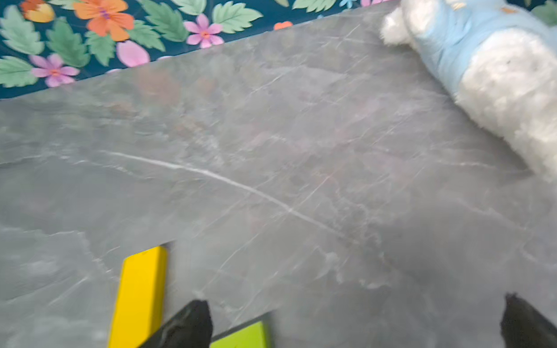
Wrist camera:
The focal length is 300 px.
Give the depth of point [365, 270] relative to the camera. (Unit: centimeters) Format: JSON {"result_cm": 24.3}
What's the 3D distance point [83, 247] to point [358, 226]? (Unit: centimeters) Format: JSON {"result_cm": 26.7}
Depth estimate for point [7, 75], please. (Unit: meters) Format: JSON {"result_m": 0.566}
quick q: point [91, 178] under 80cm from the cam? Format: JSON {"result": true}
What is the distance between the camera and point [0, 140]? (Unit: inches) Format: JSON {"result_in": 19.6}
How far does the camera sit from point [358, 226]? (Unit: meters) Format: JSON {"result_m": 0.264}
